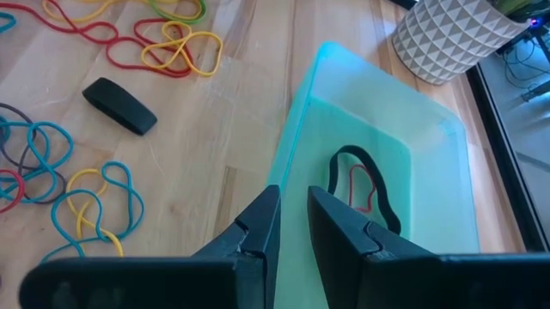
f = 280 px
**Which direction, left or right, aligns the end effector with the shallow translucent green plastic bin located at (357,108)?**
Right

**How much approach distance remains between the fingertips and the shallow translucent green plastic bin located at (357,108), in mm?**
238 millimetres

